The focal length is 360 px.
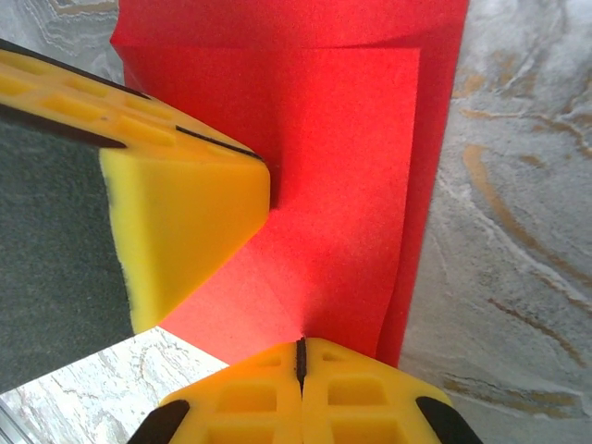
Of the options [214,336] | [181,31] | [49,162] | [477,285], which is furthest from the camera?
[214,336]

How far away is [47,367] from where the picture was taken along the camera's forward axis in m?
0.065

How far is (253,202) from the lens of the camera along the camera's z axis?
80 mm

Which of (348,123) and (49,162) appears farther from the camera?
(348,123)

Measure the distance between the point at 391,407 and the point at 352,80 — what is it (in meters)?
0.061

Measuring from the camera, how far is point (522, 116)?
6.0cm

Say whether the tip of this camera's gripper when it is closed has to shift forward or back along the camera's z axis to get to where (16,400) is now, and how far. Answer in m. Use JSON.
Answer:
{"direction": "forward", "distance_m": 0.151}

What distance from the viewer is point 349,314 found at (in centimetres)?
8.5

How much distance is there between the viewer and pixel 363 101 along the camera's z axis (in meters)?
0.072

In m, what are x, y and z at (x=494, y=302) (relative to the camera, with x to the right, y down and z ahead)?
(0.038, 0.016, 0.069)

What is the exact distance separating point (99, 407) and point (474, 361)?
179mm

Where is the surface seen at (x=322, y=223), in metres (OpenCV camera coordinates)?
(0.006, 0.000, 0.083)

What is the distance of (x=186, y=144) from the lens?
0.230ft

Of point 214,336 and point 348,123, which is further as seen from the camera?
point 214,336

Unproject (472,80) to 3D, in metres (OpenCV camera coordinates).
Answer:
(0.031, -0.025, 0.063)

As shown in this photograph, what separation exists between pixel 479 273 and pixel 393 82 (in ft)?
0.132

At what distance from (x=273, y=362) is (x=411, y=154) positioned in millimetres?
53

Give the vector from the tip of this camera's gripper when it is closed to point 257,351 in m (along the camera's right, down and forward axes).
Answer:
(-0.013, 0.003, 0.014)

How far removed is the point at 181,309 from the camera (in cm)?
12.0

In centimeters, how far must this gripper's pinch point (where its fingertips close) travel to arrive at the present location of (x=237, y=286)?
2.7

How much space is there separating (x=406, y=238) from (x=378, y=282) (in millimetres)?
12

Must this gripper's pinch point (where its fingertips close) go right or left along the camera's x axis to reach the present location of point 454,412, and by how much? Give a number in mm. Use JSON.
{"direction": "right", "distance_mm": 25}

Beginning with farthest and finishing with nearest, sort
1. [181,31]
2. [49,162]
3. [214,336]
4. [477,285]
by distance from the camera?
[214,336], [181,31], [477,285], [49,162]

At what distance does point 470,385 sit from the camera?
0.248 feet

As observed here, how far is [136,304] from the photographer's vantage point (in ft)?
0.211

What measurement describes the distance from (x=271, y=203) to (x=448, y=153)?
42mm

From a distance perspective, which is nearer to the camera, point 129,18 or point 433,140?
point 433,140
